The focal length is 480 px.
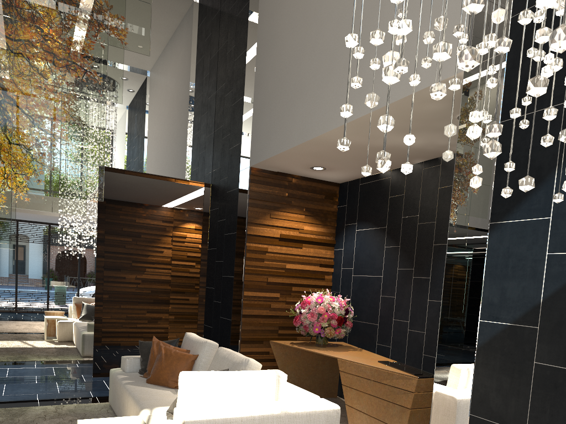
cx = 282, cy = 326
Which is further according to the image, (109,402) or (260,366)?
(109,402)

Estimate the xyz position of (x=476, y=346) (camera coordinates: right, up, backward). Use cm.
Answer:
(113, -12, -279)

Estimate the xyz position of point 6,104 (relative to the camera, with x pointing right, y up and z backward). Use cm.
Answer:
(-282, 228, -487)

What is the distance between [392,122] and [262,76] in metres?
4.75

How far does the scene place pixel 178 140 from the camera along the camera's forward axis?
662 centimetres

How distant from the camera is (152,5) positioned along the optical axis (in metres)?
6.27

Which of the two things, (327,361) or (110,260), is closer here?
(327,361)

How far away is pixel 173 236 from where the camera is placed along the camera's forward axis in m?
9.64

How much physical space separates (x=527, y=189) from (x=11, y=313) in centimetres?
619

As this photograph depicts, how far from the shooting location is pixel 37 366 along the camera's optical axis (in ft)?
20.0

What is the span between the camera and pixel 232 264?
6144mm

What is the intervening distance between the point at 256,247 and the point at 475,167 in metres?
4.30

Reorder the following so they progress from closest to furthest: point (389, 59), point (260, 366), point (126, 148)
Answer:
point (389, 59)
point (260, 366)
point (126, 148)

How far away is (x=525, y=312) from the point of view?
2510mm

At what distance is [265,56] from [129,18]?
157cm

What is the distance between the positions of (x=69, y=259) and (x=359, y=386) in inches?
161

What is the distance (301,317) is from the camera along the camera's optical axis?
5.41m

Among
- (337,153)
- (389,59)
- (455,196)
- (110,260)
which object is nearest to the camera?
(389,59)

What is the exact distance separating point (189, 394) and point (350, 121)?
2609 millimetres

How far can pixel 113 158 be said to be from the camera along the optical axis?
6251mm

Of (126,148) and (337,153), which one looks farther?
(126,148)

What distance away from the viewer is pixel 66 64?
5.08 metres

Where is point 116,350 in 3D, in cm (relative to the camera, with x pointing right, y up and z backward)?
(-306, -45, -874)
